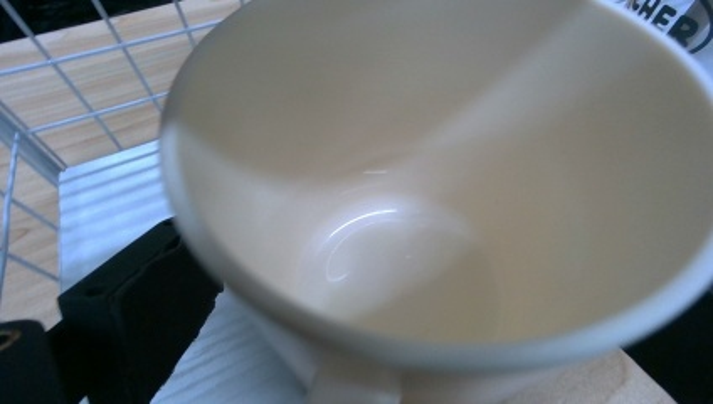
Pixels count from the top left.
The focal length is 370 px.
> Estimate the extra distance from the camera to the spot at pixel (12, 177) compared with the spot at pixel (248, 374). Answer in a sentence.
It's 21 millimeters deeper.
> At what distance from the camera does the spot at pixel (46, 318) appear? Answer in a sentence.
It's about 144 millimeters away.
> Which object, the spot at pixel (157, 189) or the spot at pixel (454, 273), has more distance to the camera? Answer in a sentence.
The spot at pixel (157, 189) is the farther one.
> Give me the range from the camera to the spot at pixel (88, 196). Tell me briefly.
Approximately 159 millimeters.
